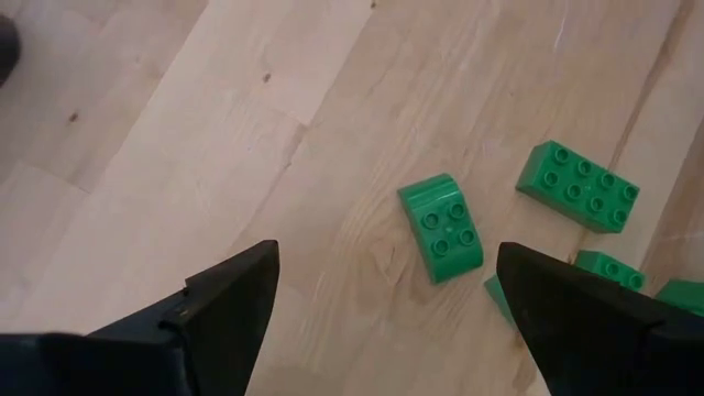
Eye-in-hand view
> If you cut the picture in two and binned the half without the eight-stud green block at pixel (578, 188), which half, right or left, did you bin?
left
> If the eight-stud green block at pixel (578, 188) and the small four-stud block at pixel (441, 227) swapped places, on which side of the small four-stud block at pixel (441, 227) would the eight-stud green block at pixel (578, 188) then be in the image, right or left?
left
